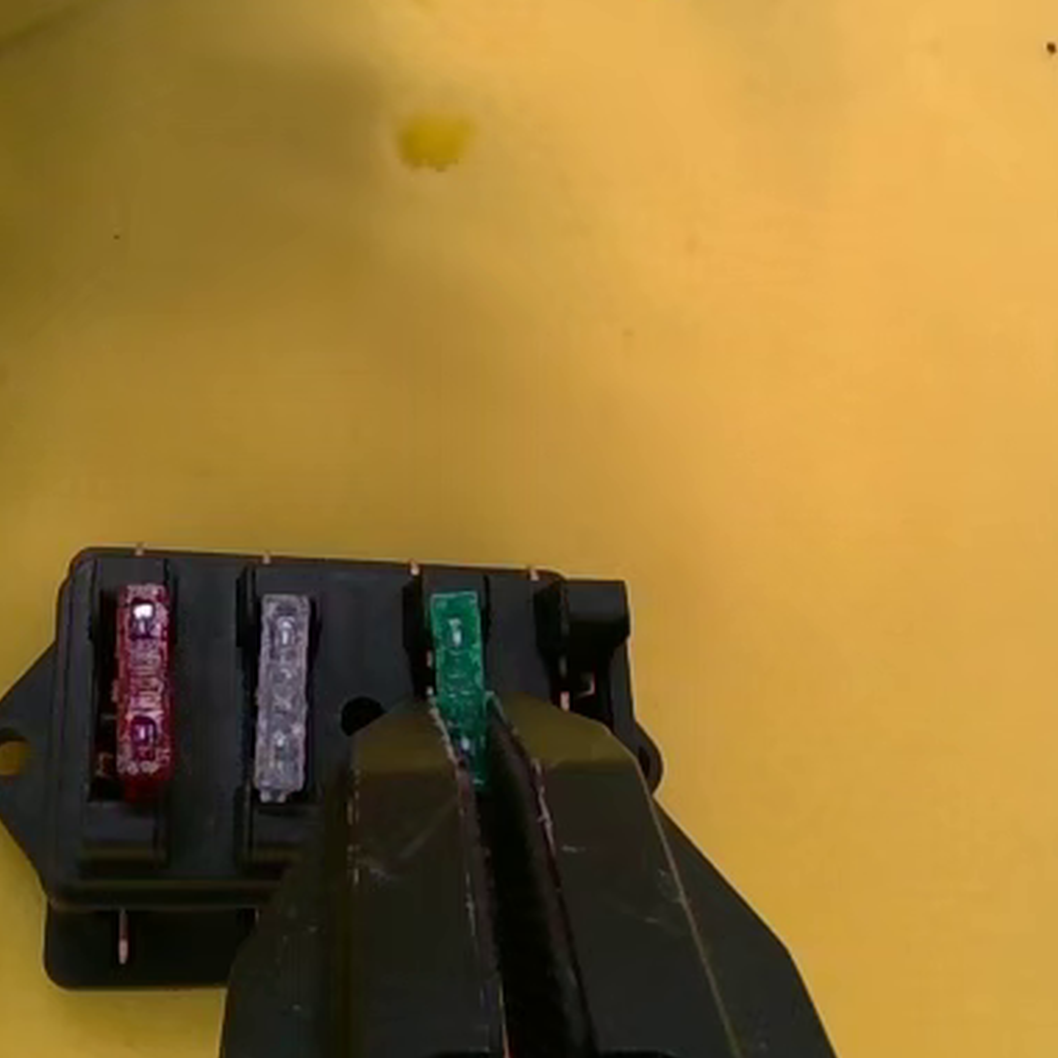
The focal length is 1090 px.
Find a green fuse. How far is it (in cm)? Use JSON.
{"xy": [459, 667], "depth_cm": 10.9}
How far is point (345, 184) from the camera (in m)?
0.156
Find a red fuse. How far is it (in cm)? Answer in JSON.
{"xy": [143, 606], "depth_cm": 11.6}
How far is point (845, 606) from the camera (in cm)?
15.2
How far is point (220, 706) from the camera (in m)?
0.120
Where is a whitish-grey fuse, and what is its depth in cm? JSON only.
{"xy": [279, 759], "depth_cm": 11.5}
